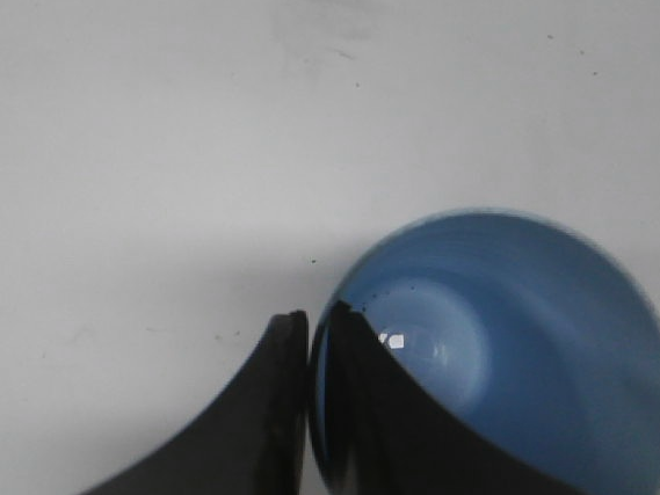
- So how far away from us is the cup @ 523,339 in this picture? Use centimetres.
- around 18.4 centimetres
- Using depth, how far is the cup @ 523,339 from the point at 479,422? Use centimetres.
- around 3.2 centimetres
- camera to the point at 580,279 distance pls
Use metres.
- around 0.174 metres
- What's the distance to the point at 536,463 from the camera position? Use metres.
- around 0.172 metres
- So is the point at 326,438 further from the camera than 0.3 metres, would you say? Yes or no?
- no
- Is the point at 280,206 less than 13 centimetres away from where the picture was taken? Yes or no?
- no
